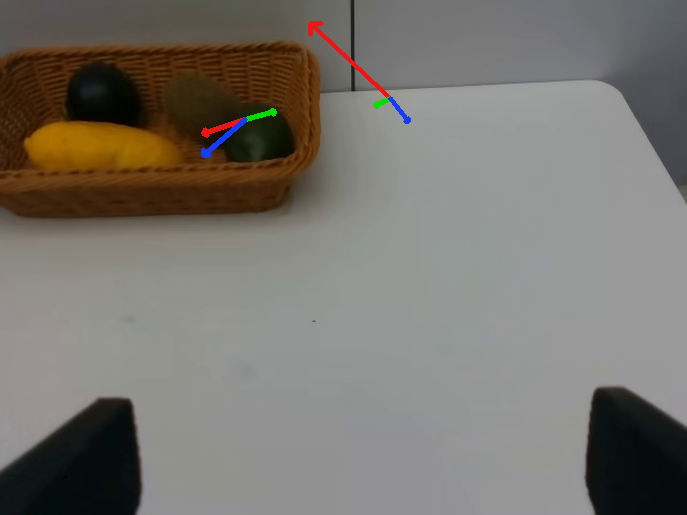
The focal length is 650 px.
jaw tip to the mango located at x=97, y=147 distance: 429 mm
